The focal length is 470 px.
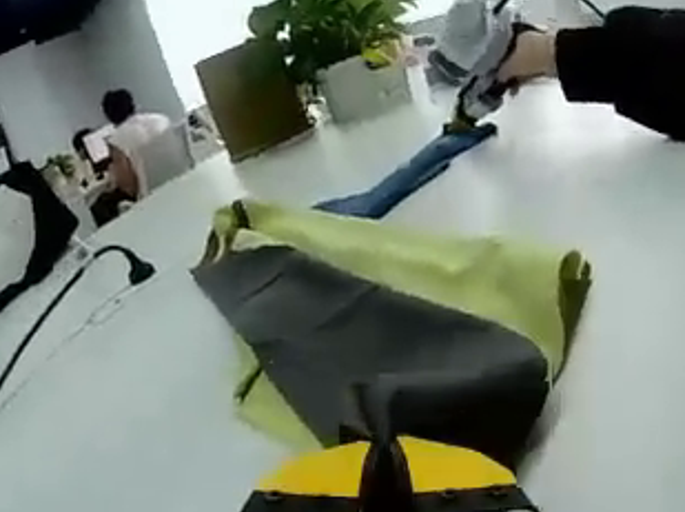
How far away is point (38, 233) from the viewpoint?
944 millimetres

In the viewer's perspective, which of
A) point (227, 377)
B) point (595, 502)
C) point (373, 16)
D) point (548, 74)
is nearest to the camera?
point (595, 502)

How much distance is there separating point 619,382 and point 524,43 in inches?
15.65

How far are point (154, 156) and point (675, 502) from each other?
2.81 metres

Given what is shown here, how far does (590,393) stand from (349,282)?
17.4 centimetres

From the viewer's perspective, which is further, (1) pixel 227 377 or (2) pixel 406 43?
(2) pixel 406 43

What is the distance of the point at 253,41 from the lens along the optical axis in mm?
976

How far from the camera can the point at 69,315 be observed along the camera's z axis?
0.54 metres

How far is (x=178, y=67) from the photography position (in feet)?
12.78

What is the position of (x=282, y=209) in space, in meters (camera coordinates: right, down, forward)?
(-0.060, -0.046, 0.462)

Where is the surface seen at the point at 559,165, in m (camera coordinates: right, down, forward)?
(0.199, -0.083, 0.389)

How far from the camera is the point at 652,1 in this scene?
5.154 feet

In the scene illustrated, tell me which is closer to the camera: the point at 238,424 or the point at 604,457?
the point at 604,457

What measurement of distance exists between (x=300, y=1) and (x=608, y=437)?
991mm

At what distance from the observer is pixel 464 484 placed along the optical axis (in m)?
0.09

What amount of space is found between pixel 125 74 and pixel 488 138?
16.359 ft

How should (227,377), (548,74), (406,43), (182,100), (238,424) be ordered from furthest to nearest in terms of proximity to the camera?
(182,100), (406,43), (548,74), (227,377), (238,424)

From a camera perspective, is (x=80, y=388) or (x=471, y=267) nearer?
(x=471, y=267)

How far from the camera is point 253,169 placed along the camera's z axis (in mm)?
897

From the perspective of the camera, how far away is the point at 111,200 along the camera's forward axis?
2.84 m

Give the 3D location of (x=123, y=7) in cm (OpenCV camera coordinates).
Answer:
(-232.9, -248.4, 391.0)

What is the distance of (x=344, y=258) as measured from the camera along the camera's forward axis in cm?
35.5

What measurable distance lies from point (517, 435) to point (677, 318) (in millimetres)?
107
